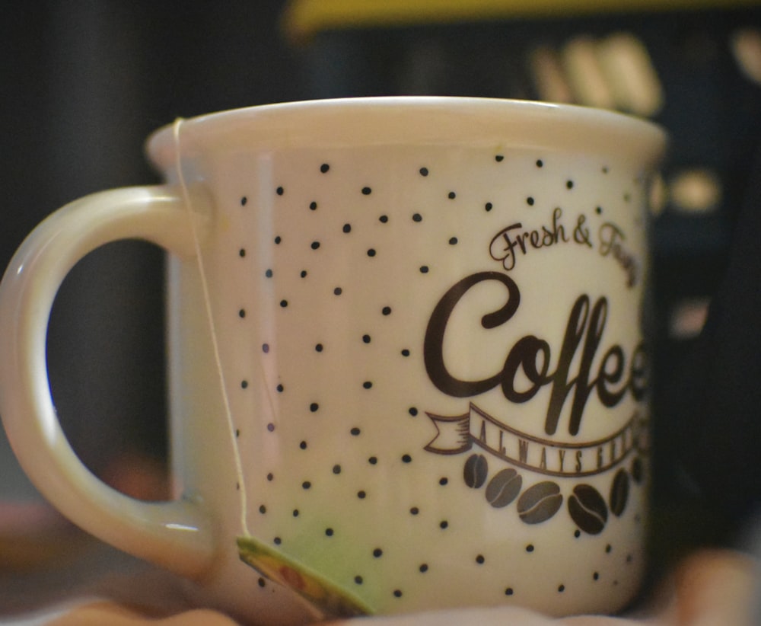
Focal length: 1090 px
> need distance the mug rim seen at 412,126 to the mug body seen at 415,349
1.5 inches
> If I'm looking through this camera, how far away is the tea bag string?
7.7 inches
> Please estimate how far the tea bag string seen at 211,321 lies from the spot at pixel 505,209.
2.2 inches
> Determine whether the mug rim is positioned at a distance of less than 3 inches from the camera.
No
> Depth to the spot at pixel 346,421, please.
7.2 inches
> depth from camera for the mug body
7.2 inches
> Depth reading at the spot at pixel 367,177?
7.2 inches
